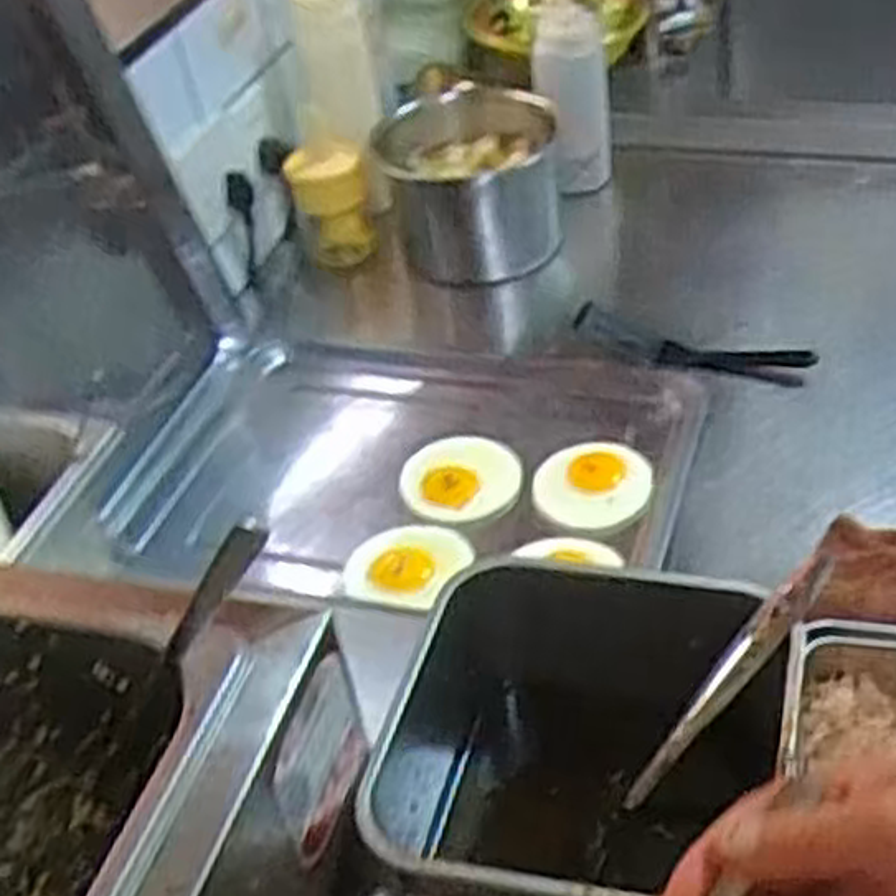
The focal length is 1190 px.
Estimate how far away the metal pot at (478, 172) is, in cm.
111.7
